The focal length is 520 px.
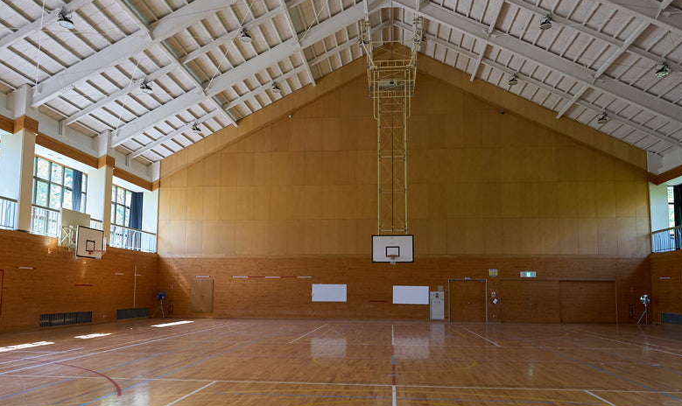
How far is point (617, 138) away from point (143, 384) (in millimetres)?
22603

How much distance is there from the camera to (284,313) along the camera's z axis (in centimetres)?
2381

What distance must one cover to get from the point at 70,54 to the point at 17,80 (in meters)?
1.94

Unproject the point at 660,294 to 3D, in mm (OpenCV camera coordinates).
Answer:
(13651, 3970, 22270)

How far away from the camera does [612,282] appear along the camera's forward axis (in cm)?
2295

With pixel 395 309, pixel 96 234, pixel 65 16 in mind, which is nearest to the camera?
pixel 65 16

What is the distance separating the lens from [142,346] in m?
13.1

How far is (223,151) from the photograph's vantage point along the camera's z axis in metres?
25.5

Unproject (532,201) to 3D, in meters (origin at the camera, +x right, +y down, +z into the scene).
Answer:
(8.63, 0.01, 23.73)

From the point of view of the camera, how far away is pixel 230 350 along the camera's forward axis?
40.8 feet

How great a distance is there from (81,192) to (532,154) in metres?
19.9

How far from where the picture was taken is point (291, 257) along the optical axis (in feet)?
79.3

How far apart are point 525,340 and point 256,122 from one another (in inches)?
625

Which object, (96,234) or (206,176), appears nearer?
(96,234)

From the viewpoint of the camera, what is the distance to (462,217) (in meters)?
23.9

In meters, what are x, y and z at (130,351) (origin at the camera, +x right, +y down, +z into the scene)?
(-4.91, 3.50, 12.00)

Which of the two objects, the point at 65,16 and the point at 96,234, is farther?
the point at 96,234

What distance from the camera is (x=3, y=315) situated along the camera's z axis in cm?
1566

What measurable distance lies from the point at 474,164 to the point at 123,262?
16177 millimetres

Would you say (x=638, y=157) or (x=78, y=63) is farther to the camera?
(x=638, y=157)

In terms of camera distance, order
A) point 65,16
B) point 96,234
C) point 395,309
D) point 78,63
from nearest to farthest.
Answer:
point 65,16
point 78,63
point 96,234
point 395,309

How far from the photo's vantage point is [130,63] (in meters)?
18.0

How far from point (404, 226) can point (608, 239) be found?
29.6ft
